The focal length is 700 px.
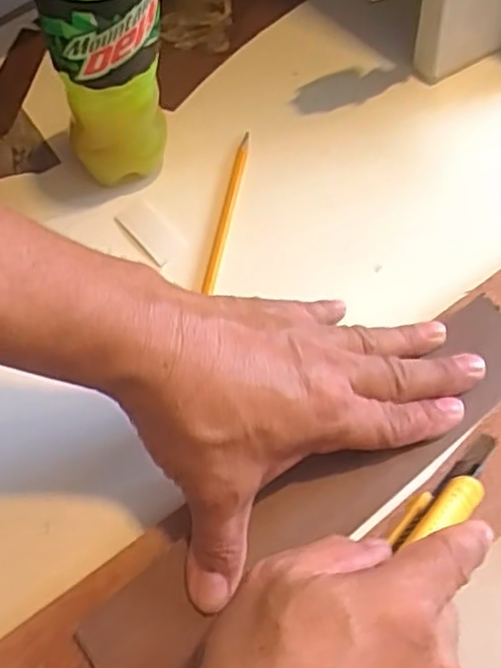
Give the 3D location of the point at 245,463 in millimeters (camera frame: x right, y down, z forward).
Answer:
(-2, 55, 295)

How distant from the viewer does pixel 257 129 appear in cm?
48.2

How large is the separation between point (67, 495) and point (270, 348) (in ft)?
0.519

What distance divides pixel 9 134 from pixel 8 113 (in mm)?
17

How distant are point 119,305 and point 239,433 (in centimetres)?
7.3

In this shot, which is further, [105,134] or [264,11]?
[264,11]

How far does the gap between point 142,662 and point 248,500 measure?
0.090 m

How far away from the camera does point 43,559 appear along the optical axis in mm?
371

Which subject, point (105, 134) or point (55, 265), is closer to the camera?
point (55, 265)

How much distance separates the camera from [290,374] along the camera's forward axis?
11.89 inches

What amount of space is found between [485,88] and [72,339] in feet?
1.263

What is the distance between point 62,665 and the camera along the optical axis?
33.1cm

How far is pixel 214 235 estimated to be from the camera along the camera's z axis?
17.76 inches

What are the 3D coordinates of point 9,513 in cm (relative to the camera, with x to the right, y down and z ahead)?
(-13.4, 10.0, 37.9)

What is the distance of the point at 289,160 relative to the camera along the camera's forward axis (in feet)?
1.573

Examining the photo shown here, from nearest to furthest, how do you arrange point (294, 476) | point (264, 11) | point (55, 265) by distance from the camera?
point (55, 265) < point (294, 476) < point (264, 11)

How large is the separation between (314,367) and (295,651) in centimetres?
12.1

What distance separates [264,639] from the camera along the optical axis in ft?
0.795

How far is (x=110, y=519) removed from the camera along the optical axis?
378 mm

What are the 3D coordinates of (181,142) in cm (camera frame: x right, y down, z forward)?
(-4.7, -13.0, 47.3)

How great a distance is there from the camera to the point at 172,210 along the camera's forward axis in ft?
1.487

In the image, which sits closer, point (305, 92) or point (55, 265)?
point (55, 265)

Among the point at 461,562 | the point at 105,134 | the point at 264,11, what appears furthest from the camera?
the point at 264,11
